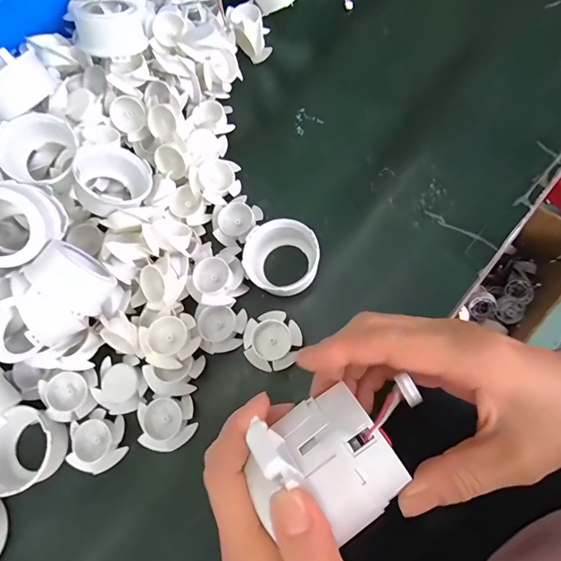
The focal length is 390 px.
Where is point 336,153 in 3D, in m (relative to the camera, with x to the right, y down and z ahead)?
(0.046, -0.105, 0.325)

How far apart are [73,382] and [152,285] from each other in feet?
0.301

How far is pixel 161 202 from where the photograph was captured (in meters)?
0.313

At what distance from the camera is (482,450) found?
6.74 inches

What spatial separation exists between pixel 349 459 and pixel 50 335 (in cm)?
19.9

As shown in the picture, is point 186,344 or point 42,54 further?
point 42,54

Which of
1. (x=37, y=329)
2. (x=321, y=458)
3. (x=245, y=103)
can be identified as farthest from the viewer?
(x=245, y=103)

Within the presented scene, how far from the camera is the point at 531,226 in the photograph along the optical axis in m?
0.842

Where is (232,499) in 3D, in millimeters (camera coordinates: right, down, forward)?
(-21, 94, 168)

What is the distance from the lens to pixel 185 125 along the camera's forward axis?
32.2cm

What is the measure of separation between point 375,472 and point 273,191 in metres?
0.228

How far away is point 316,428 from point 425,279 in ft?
0.531

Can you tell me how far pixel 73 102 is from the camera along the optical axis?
1.040 ft

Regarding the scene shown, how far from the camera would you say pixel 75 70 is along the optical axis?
0.334m

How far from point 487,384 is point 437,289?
12.7 cm

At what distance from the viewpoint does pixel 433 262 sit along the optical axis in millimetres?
292

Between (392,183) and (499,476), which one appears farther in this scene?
(392,183)

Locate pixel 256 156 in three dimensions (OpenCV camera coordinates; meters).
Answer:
(-0.021, -0.106, 0.338)

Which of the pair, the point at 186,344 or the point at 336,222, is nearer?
the point at 186,344

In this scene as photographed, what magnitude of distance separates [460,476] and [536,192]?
0.227 metres

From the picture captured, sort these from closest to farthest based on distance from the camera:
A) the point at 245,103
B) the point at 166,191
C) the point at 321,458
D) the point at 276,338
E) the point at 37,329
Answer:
the point at 321,458
the point at 37,329
the point at 276,338
the point at 166,191
the point at 245,103

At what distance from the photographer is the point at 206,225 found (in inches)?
12.42

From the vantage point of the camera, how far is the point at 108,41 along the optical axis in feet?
0.990
